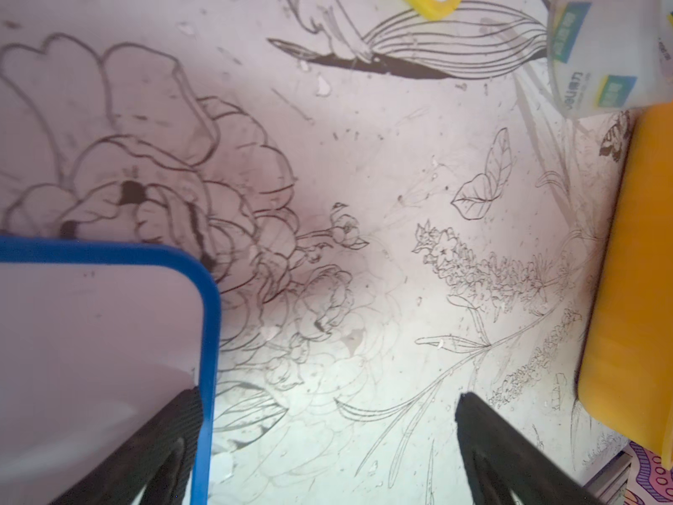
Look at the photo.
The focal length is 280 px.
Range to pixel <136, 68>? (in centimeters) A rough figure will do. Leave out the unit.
8

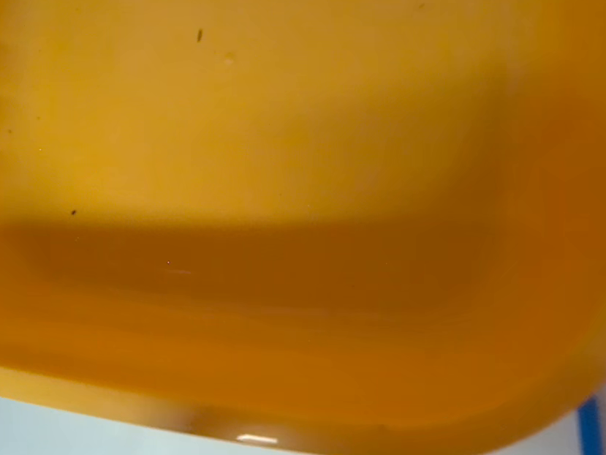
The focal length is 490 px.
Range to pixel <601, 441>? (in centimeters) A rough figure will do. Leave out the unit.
14

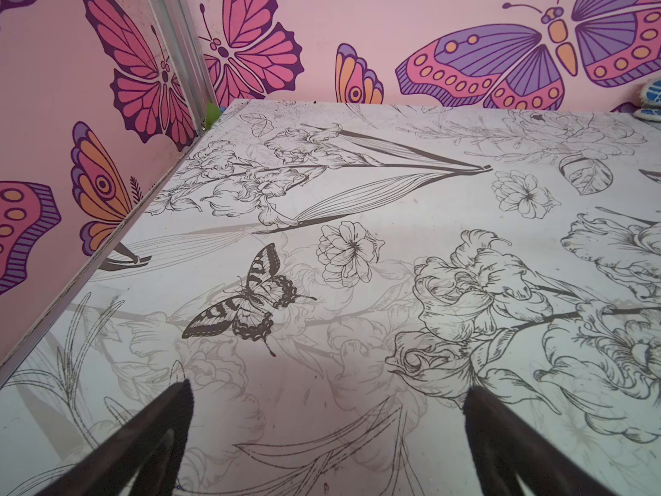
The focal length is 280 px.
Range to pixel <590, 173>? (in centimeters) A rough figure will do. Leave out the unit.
28

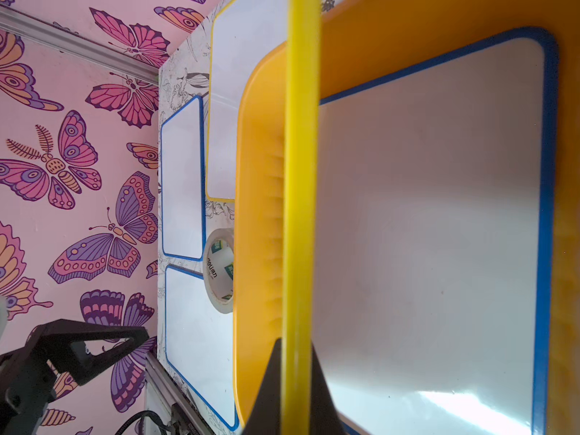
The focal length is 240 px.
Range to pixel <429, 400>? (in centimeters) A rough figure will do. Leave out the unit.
20

